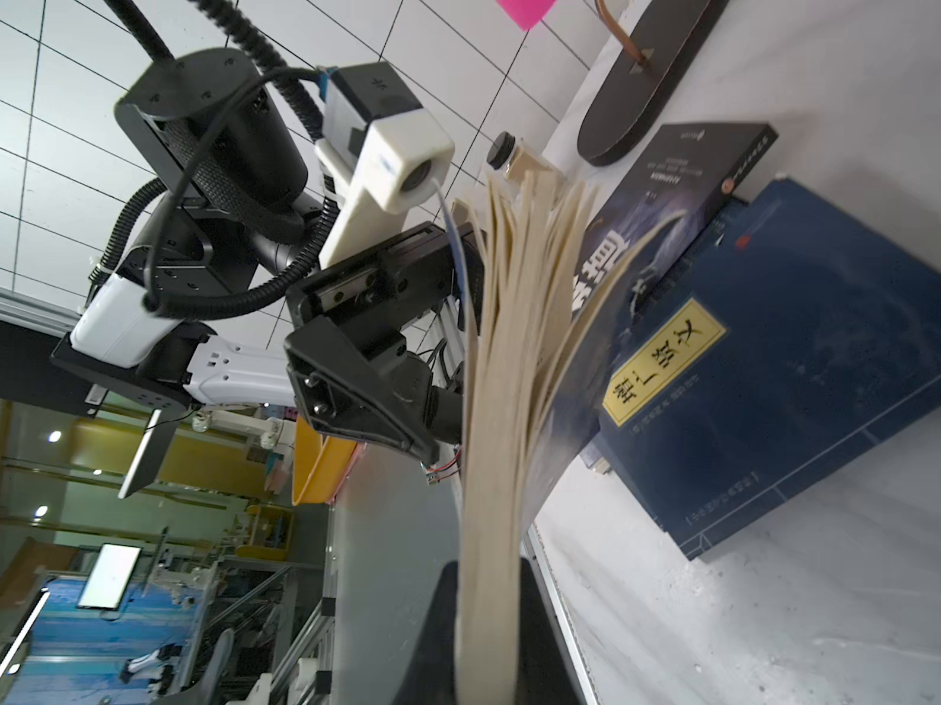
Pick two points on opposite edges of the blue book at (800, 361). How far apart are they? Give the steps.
Real size ≈ 15.8 cm
Edge pixels: (714, 221), (858, 455)
Size in pixels = √((858 − 714)² + (455 − 221)²) = 275 px
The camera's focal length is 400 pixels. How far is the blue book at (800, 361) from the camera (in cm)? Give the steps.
Distance = focal length × real size / size in pixels = 400 × 15.8 / 275 = 23.0 cm
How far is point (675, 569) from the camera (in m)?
0.260
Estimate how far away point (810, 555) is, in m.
0.206
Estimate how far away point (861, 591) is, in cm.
18.7
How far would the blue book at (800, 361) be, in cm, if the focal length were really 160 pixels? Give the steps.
Distance = focal length × real size / size in pixels = 160 × 15.8 / 275 = 9.2 cm
